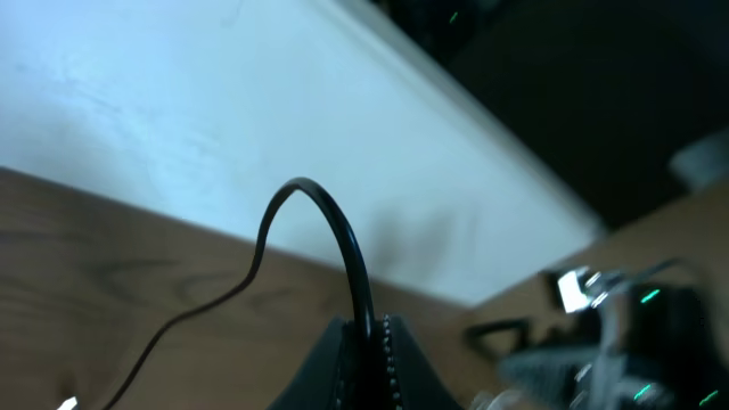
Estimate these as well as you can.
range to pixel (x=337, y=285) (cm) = 70
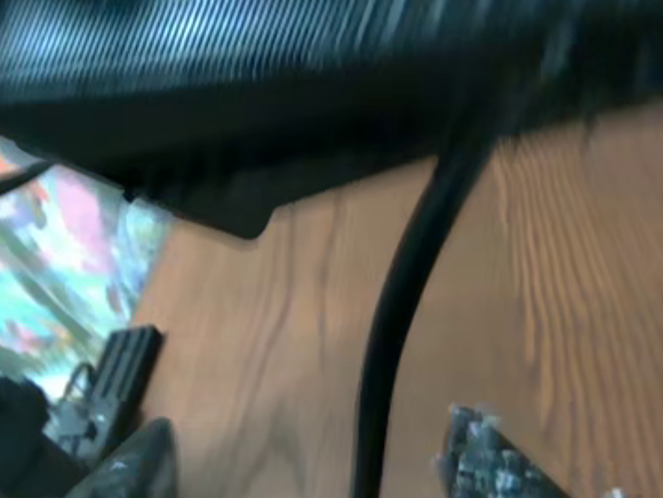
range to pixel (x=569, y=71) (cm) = 5
